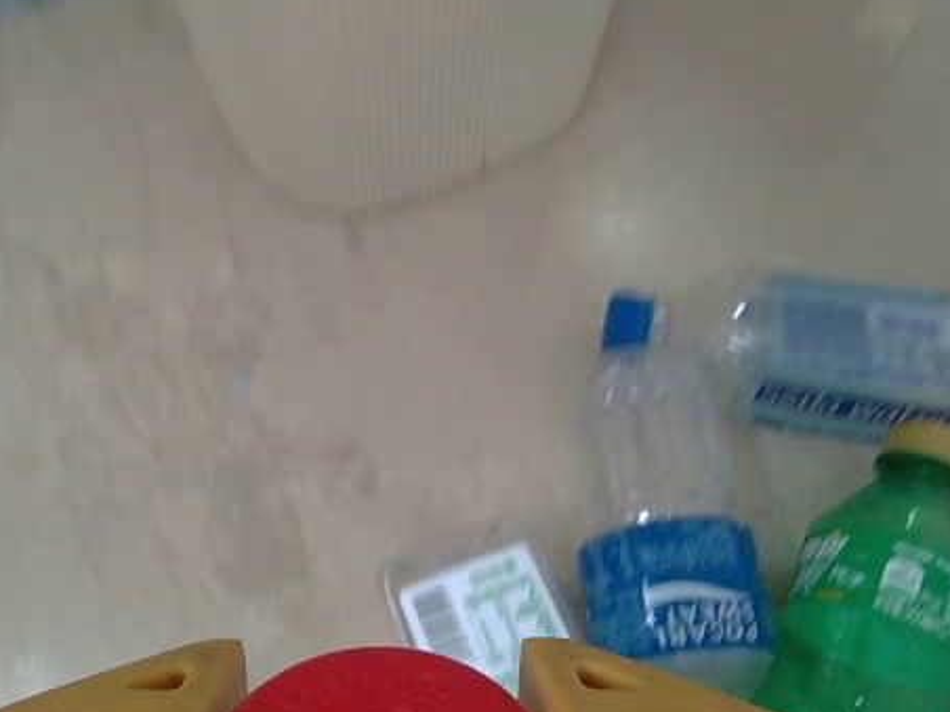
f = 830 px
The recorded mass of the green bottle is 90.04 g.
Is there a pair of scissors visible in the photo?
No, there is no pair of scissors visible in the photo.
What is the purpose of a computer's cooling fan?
A cooling fan moves air to carry heat away from the computer's components.
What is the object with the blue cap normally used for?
It is normally used for holding a drink.
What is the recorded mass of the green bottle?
The recorded mass of the green bottle is 90.04 g.
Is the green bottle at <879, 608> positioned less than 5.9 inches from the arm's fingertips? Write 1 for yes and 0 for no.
0
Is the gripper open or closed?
Open, around a red object.
